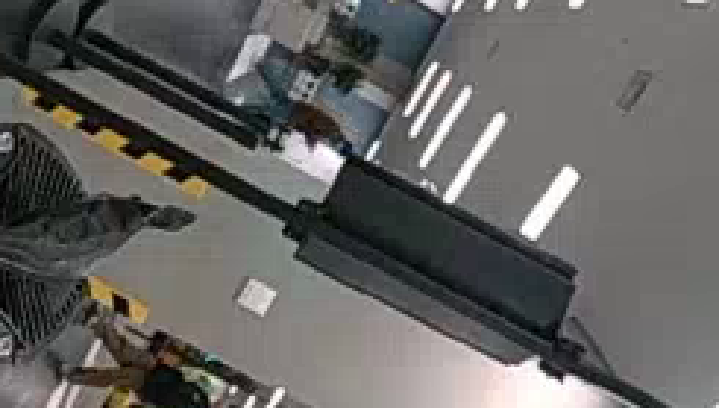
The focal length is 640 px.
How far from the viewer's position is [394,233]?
169.1cm

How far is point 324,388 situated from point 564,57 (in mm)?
4372

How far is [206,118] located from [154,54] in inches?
64.72

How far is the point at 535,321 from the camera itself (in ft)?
5.733

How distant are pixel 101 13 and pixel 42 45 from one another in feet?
1.429

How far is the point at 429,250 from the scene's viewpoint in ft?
5.599

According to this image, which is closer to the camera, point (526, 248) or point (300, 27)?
point (526, 248)

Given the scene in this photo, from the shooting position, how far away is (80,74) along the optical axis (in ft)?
8.477

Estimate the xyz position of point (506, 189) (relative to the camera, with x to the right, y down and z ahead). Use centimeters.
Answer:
(117.3, -10.9, 538.1)

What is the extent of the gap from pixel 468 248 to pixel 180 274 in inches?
48.22

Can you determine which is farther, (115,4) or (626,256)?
(626,256)

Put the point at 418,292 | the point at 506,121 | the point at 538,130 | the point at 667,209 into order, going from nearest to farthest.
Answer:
the point at 418,292
the point at 667,209
the point at 538,130
the point at 506,121

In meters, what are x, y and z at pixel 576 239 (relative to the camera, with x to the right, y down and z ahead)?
(1.247, 0.214, 3.867)

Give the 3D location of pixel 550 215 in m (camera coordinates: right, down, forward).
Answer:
(1.235, 0.087, 4.359)

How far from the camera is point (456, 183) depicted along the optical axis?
6.740m

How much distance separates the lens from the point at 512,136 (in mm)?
6036

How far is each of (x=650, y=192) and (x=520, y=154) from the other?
2.169 m

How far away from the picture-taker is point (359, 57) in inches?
539.29

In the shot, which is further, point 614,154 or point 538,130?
point 538,130

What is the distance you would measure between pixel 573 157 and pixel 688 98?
1017 mm

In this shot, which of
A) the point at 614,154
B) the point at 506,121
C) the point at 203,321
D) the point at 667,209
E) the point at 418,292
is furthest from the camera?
the point at 506,121

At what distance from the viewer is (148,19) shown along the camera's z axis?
3300 millimetres

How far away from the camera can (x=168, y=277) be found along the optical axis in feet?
7.985
